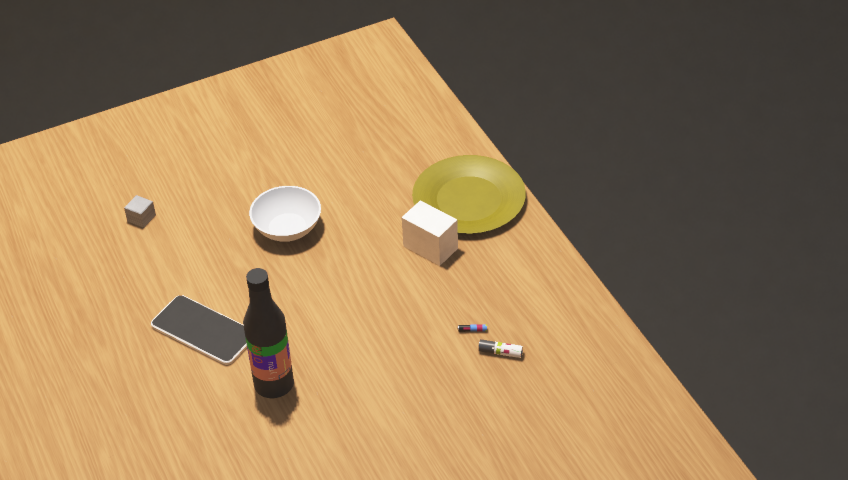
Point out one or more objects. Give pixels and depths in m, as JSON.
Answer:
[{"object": "cube", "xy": [140, 211], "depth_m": 2.594}, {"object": "bowl", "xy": [285, 213], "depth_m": 2.622}]

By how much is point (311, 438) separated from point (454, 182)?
1.859 feet

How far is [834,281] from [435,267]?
1.196m

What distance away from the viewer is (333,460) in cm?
227.1

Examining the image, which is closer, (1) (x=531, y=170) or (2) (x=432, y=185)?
(2) (x=432, y=185)

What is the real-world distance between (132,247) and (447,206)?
0.516 metres

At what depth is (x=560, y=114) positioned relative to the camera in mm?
3779

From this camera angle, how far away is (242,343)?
7.942 feet

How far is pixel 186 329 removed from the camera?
244.5 centimetres

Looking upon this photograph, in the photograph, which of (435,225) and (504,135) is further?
(504,135)

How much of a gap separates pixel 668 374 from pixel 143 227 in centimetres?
88.5

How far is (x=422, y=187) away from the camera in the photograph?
8.667 ft

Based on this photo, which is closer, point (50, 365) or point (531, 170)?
point (50, 365)

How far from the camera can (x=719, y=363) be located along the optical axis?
3226 millimetres

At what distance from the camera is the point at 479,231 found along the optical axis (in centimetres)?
256.1

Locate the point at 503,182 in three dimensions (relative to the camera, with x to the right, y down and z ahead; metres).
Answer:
(0.132, -0.095, 2.649)

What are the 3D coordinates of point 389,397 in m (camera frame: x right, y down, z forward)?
(-0.051, 0.231, 2.348)

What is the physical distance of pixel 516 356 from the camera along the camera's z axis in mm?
2384
